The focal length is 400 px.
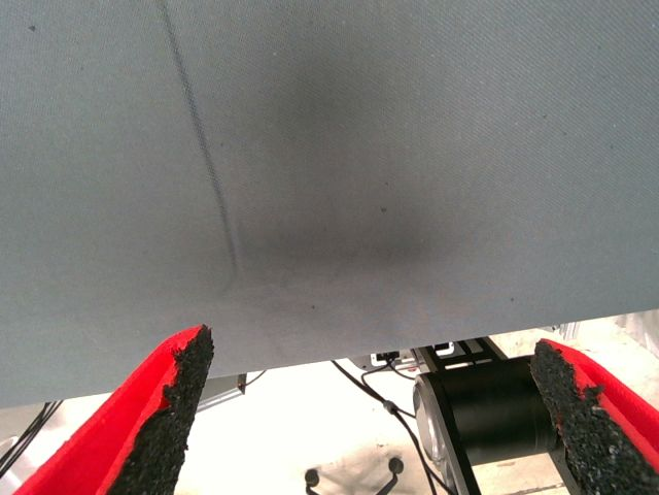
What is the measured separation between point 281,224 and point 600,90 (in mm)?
147

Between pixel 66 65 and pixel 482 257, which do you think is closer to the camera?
pixel 66 65

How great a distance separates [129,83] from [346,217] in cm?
10.0

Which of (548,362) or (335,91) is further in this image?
(335,91)

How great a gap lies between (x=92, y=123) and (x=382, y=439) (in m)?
1.734

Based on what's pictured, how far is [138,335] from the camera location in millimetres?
204

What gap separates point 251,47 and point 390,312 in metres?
0.141

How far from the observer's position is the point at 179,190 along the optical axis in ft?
0.549

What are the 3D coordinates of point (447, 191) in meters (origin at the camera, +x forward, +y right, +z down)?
(0.182, 0.050, -0.027)

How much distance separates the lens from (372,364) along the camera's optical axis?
100.9cm

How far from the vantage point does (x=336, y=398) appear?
1.491 metres

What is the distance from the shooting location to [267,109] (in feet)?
0.507

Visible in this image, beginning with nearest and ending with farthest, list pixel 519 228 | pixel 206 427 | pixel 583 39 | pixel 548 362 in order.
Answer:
1. pixel 548 362
2. pixel 583 39
3. pixel 519 228
4. pixel 206 427

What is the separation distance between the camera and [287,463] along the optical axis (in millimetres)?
1666

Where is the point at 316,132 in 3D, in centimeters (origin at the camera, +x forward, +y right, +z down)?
(16.1, -0.8, -4.8)

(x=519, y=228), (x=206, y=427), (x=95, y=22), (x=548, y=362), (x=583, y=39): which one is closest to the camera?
(x=548, y=362)

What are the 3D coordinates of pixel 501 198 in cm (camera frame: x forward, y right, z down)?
(18.7, 7.8, -2.5)

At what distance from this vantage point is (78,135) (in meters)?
0.152

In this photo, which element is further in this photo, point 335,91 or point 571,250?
point 571,250

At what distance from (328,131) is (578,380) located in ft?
0.402

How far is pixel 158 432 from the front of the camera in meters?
0.069

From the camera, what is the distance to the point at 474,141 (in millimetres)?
171

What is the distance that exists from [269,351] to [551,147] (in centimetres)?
17.1
